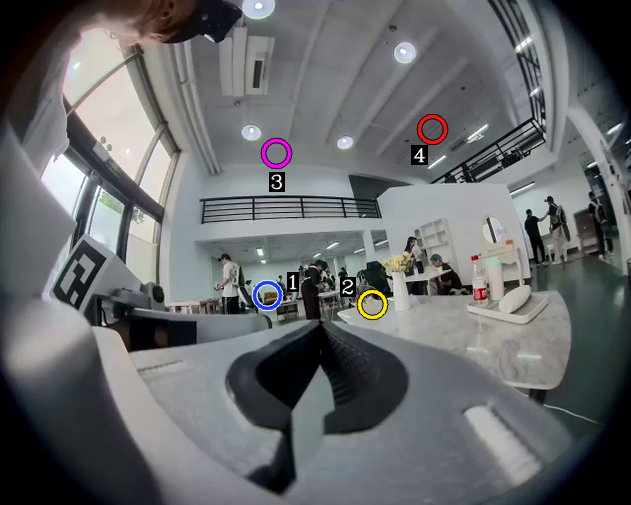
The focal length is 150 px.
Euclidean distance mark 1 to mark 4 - 10.99 meters.
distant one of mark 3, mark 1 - Mark 1.
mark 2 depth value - 1.14 meters.
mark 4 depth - 4.33 meters.
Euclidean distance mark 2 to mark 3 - 5.69 meters.
